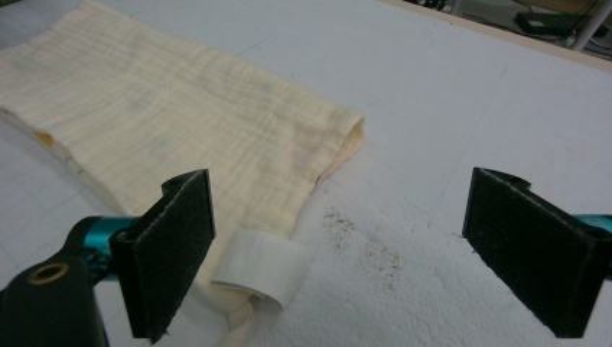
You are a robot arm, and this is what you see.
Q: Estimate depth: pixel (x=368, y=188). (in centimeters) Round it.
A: 19
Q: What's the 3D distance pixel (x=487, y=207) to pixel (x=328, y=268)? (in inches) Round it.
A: 4
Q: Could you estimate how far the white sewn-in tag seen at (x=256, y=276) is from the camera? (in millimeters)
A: 142
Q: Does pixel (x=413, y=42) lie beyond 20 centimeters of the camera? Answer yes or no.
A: Yes.
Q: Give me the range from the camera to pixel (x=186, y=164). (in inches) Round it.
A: 8
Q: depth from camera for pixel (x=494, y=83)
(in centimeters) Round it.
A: 27
